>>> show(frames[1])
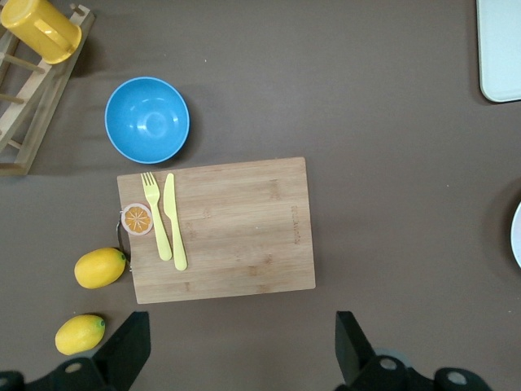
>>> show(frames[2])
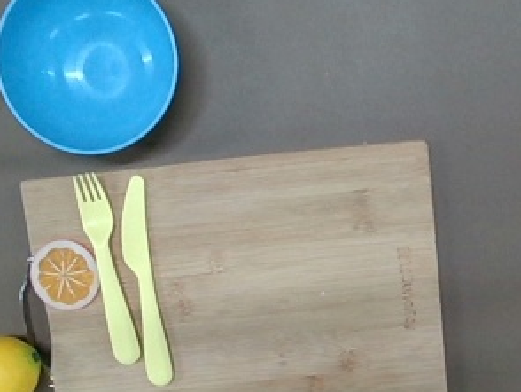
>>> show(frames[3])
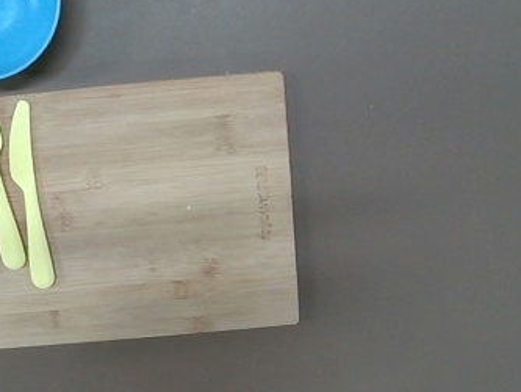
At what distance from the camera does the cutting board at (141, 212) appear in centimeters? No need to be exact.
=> Roughly 55 cm.
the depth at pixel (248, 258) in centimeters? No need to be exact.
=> Roughly 57 cm.
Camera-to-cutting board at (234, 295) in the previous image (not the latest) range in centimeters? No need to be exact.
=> Roughly 57 cm.
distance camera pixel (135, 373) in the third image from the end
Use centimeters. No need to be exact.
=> Roughly 13 cm.
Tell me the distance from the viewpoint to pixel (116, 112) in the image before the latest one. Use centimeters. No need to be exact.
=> Roughly 57 cm.
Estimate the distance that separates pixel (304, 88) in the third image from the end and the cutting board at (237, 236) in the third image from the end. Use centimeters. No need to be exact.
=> Roughly 28 cm.
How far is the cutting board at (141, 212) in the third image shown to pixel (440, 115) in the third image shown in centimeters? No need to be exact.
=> Roughly 29 cm.
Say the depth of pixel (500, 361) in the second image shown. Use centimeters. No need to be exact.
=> Roughly 56 cm.
